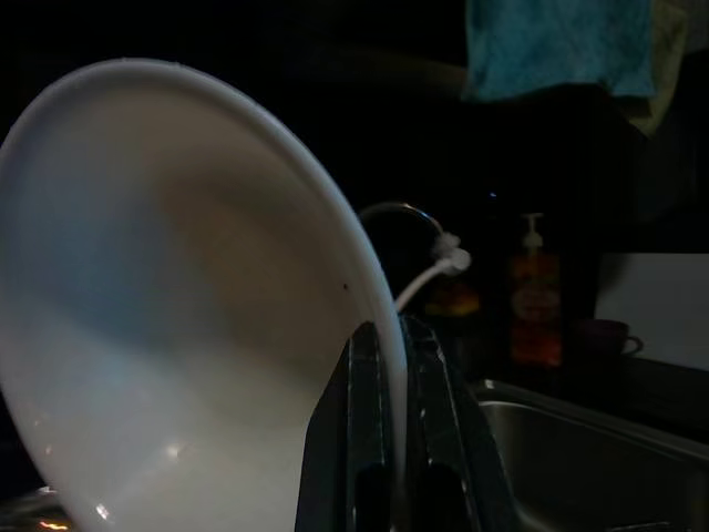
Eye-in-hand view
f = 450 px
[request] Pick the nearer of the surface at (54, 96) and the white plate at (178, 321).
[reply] the surface at (54, 96)
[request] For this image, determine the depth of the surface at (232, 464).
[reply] 14 cm
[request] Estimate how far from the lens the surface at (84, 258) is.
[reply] 14 cm
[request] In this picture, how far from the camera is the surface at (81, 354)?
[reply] 15 cm
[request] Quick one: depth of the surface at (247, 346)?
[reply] 14 cm
